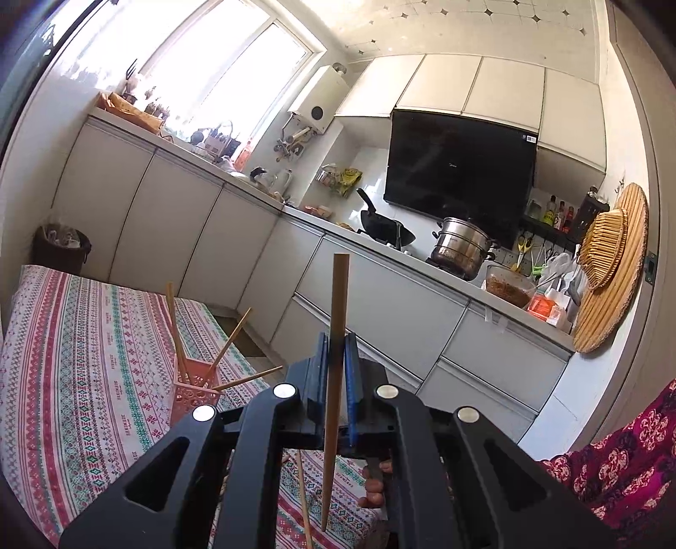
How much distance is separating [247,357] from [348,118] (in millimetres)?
1670

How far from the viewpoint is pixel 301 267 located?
1.268m

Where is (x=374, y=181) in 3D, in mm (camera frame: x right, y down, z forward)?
(265, -699, 1814)

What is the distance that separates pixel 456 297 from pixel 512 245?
0.681 meters

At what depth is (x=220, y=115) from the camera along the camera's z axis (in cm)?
147.0

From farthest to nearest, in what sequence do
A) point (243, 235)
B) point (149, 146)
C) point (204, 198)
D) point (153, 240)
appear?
point (243, 235)
point (204, 198)
point (153, 240)
point (149, 146)

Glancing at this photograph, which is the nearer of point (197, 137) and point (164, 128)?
point (164, 128)

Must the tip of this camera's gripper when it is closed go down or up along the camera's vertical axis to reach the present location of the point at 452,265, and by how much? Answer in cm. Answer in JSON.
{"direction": "up", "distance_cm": 8.5}

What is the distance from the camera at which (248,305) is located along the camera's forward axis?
4.757 feet

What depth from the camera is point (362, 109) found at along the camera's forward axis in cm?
150.7

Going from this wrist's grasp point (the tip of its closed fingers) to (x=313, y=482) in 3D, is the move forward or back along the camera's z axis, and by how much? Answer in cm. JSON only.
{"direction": "forward", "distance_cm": 20.0}

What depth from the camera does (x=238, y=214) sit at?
1.271m

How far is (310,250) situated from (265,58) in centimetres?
164.9

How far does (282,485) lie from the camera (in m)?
0.300

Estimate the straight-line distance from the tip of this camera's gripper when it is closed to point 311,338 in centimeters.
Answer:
105.0

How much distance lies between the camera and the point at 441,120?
1198 millimetres

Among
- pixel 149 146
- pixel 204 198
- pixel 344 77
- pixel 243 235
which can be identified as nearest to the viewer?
pixel 149 146

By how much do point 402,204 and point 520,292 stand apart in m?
1.028

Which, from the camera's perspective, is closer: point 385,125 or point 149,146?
point 149,146

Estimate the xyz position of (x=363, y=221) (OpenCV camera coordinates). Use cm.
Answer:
(13.6, -29.7, 138.1)

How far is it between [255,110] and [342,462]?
2.140 m

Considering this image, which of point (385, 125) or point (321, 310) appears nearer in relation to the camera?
point (321, 310)

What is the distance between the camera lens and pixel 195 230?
1129 millimetres

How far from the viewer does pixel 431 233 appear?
149.6 centimetres

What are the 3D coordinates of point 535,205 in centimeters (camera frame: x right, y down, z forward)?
(111.0, -40.5, 111.3)

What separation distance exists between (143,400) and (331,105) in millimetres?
2142

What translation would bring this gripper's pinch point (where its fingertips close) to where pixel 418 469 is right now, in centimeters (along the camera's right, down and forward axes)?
(1.8, 0.8, -8.6)
